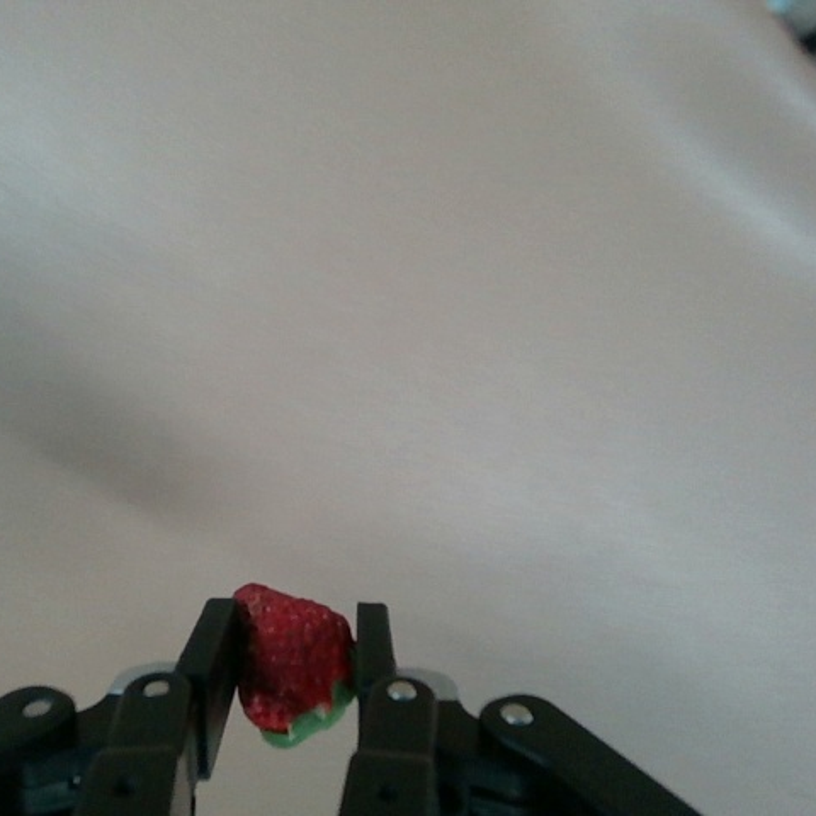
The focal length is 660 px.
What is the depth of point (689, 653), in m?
0.305
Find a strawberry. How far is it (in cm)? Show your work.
Location: (291, 662)
Opposite edges: (292, 596), (300, 741)
Apparent size = sqrt((300 - 292)**2 + (741 - 596)**2) = 145 px
Real size ~ 2.9 cm
Distance = focal length * real size / apparent size = 660 * 2.9 / 145 = 13.2 cm
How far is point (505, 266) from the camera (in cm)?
28.8
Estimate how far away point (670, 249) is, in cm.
29.2
